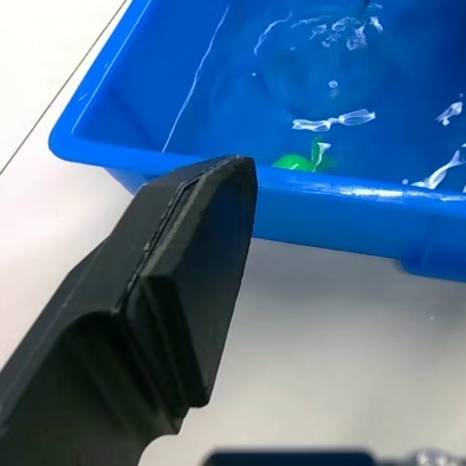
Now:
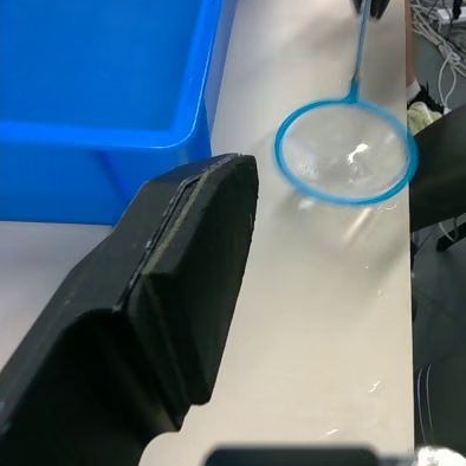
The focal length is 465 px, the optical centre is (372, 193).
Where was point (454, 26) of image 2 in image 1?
out of view
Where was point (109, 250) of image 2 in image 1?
on the gripper
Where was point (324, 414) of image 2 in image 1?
out of view
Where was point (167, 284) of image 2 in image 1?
on the gripper
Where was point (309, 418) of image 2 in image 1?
out of view
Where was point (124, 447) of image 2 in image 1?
on the gripper
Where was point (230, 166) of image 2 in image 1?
on the gripper
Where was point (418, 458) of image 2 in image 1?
on the gripper
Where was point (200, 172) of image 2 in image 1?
on the gripper
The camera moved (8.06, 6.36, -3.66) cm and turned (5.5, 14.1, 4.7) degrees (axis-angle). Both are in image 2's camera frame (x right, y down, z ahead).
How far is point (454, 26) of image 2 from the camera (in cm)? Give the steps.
In image 1: out of view, so can't triangulate
Estimated depth ≈ 127.6 cm
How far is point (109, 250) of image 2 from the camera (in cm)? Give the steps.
In image 1: it moves with the camera, so can't triangulate
Estimated depth ≈ 6.0 cm
